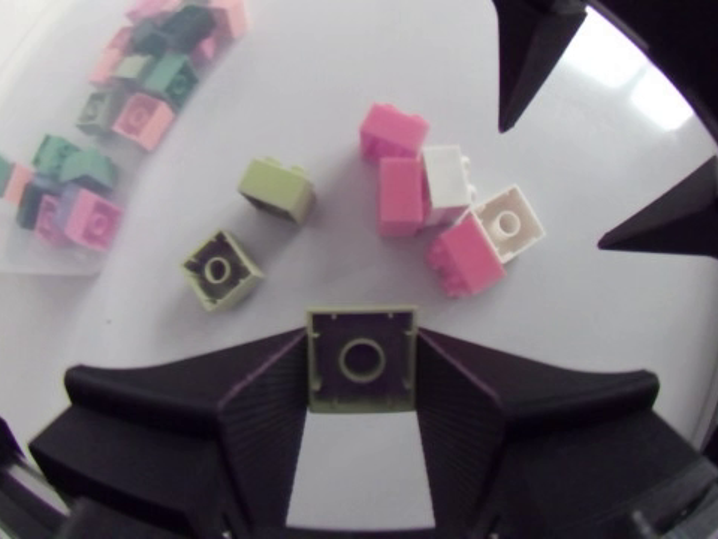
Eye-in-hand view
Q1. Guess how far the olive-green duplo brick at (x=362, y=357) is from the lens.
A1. 3.9 inches

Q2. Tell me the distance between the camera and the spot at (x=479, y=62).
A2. 7.8 inches

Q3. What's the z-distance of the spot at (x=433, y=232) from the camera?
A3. 7.2 inches

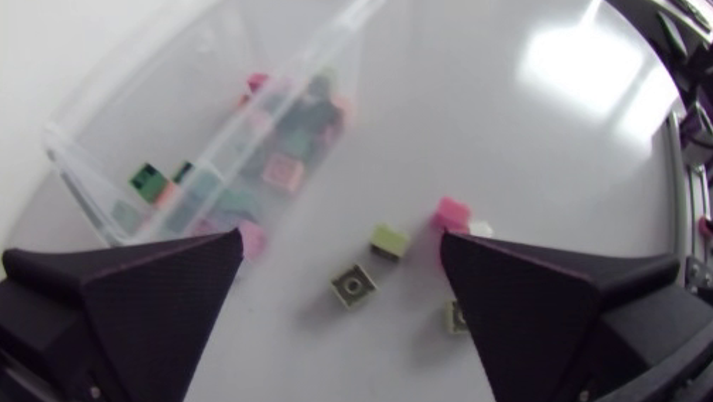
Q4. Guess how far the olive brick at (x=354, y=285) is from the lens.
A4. 11.0 inches

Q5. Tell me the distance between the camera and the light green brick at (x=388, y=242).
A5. 11.1 inches

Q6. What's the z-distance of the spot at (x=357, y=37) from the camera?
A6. 9.8 inches

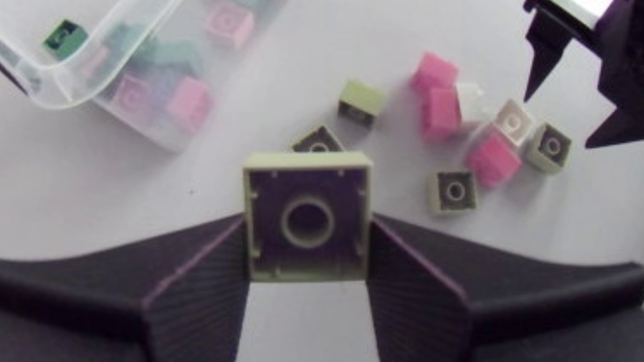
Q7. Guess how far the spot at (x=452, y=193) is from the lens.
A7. 11.1 inches

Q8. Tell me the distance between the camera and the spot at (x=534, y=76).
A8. 10.4 inches

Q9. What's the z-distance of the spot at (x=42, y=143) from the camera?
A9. 11.7 inches

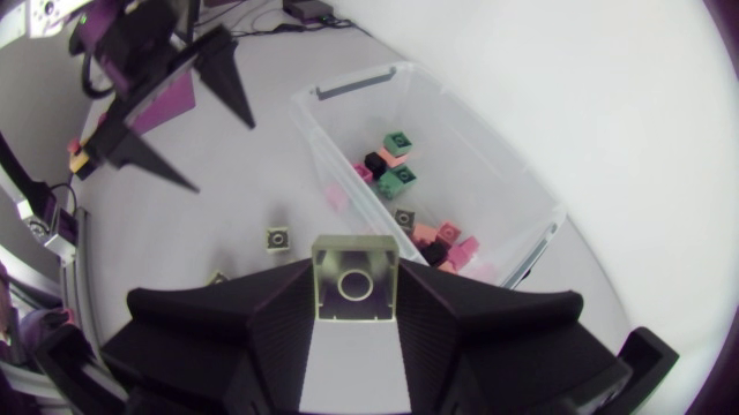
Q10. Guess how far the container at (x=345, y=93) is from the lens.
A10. 12.2 inches

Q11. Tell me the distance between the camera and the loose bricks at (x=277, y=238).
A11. 13.5 inches

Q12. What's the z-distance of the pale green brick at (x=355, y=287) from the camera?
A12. 3.9 inches

